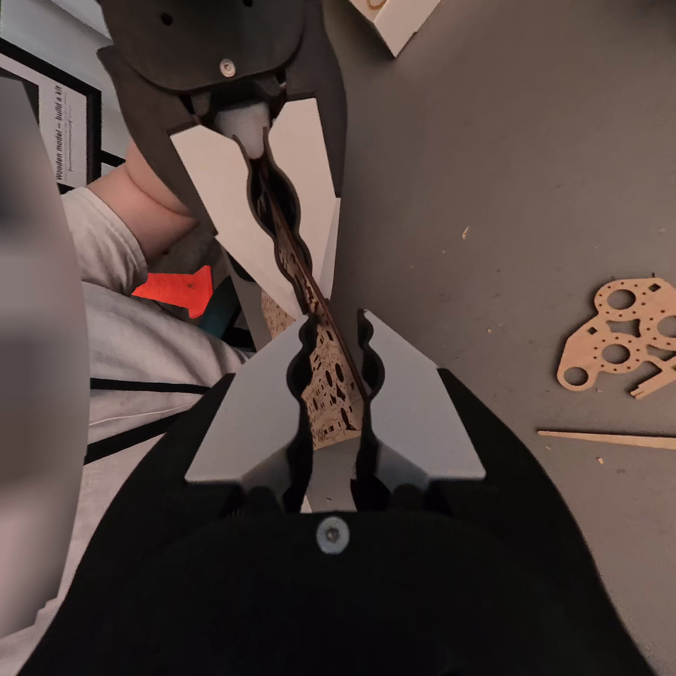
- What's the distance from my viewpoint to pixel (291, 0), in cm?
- The depth is 10.9 centimetres.
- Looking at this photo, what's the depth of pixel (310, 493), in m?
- Roughly 0.284 metres.
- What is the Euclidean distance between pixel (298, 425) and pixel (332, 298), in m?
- Approximately 0.200 metres.
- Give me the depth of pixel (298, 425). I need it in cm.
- It's roughly 7.5 centimetres from the lens.
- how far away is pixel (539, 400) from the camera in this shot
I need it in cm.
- Roughly 16.6 centimetres.
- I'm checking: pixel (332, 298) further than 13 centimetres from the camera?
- Yep.
